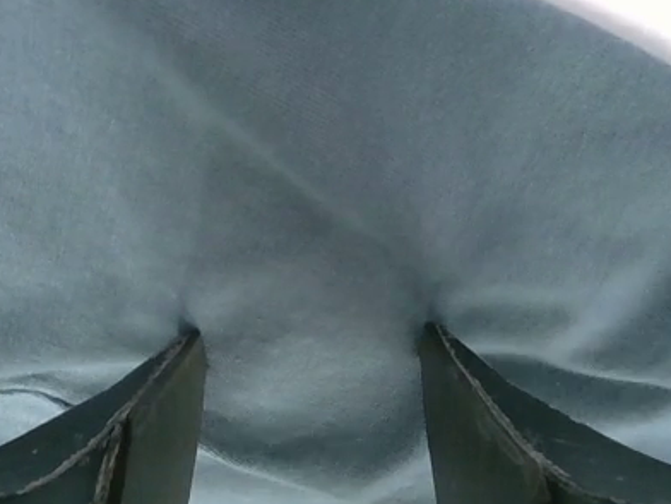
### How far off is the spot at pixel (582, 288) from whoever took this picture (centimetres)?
approx. 14.5 centimetres

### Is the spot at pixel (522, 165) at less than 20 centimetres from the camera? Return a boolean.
true

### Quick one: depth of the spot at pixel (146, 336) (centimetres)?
approx. 14.5 centimetres

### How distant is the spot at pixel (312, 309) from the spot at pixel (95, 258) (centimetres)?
approx. 4.6 centimetres

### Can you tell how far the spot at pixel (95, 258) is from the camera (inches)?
approx. 5.2 inches

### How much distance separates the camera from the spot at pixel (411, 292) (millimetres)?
approx. 146 millimetres

